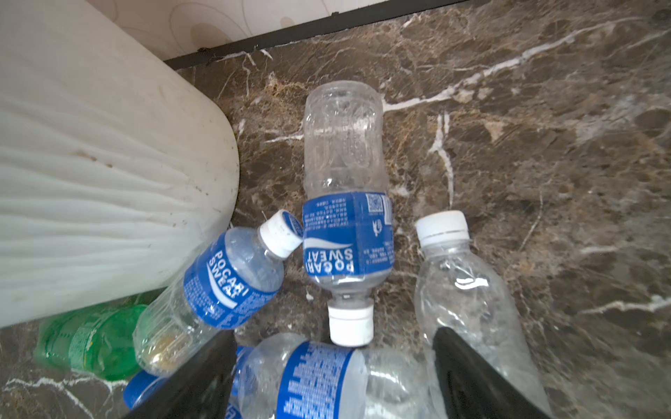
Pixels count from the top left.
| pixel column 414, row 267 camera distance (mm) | 183 |
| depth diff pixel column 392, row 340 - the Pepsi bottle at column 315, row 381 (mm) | 38 |
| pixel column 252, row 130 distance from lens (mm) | 252 |
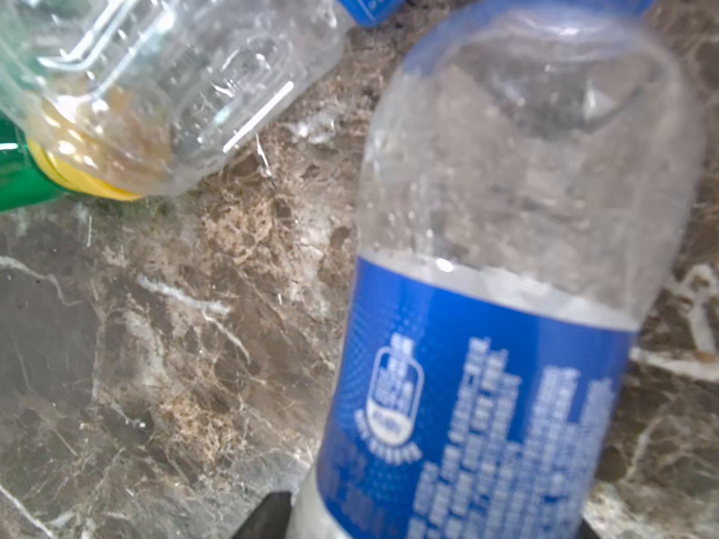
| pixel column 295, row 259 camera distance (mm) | 135 |
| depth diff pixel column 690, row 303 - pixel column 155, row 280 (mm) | -83 |
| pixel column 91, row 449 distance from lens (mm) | 191 |
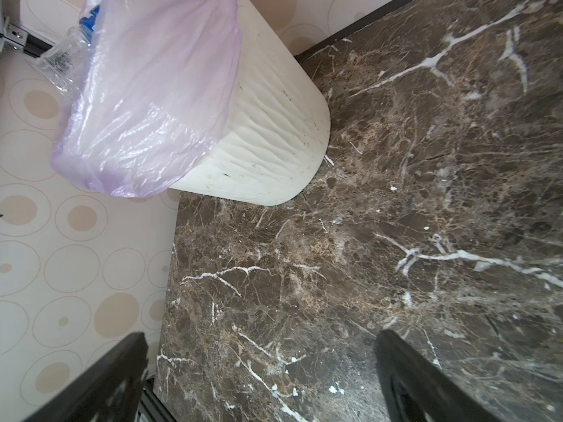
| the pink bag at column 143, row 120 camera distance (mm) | 172 |
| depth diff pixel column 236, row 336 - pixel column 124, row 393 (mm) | 355 |
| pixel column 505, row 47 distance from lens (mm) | 262 |
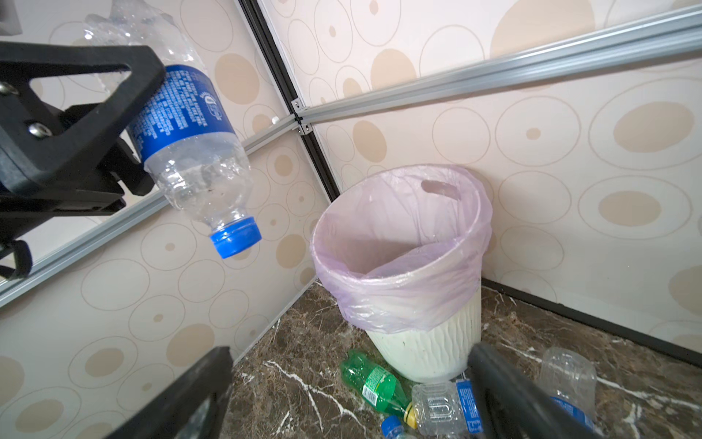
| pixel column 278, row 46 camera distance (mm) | 618 |
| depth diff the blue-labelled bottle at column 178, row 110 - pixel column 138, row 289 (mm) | -392 |
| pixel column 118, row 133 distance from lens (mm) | 132 |
